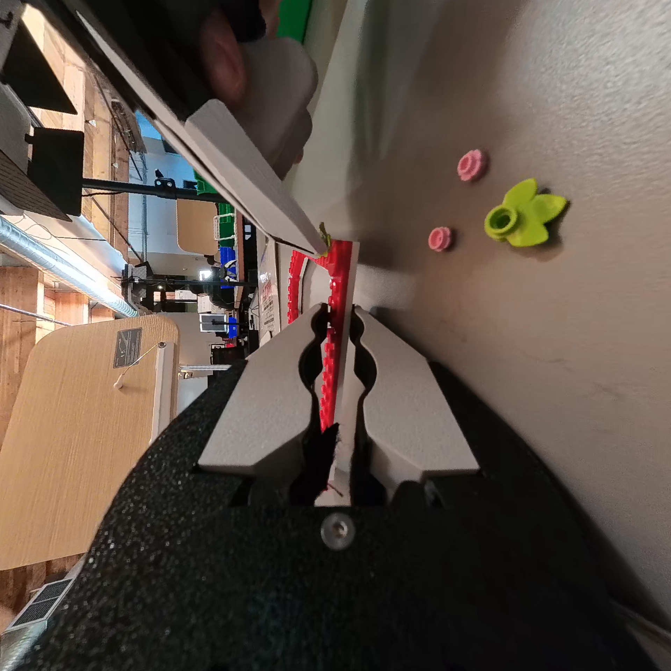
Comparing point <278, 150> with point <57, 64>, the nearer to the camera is point <278, 150>.
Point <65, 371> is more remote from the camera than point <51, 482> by seven centimetres.
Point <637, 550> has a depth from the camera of five centimetres.
